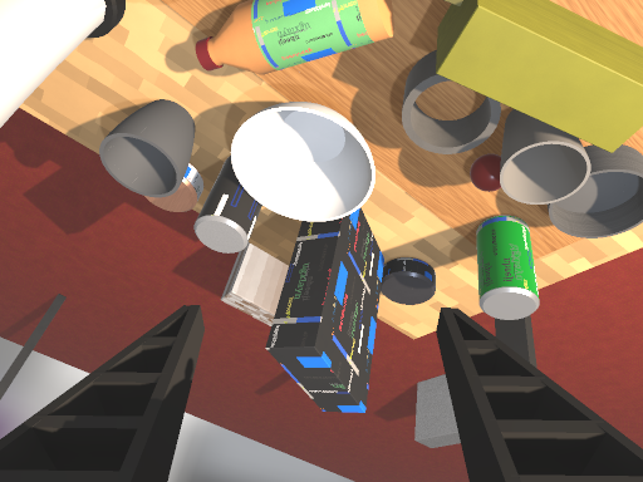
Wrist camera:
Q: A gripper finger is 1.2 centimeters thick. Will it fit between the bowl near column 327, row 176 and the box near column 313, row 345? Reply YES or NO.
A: NO
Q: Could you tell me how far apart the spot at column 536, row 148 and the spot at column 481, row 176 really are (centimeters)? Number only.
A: 6.5
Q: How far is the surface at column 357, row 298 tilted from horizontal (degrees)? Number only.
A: 90
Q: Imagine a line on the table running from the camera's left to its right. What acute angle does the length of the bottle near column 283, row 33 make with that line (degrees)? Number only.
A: 22
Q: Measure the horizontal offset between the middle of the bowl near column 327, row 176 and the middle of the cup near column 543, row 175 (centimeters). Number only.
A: 24.3
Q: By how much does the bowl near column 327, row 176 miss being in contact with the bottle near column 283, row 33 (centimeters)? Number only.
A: 3.1
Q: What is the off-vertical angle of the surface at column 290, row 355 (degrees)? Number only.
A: 90
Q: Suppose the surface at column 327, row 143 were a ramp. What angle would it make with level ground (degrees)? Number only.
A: 0
